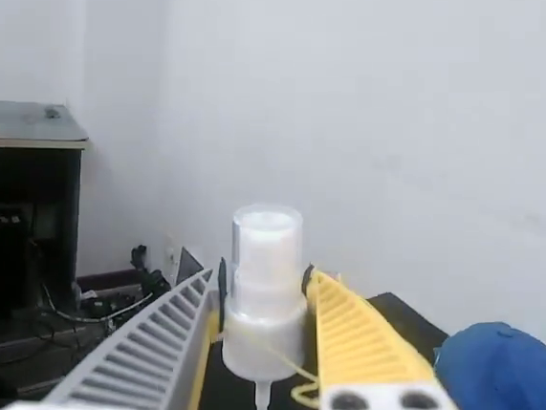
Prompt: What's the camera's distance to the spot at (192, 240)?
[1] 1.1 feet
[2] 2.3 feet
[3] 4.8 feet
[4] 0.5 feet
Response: 3

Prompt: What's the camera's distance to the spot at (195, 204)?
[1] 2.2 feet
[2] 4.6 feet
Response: 2

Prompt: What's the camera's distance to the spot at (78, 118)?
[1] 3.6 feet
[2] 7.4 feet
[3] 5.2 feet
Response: 3

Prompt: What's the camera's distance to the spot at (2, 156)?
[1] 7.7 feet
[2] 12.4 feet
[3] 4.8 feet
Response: 3

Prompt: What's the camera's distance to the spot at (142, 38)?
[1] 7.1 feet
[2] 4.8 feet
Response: 2

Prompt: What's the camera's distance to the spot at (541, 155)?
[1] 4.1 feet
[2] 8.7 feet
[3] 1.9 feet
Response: 3

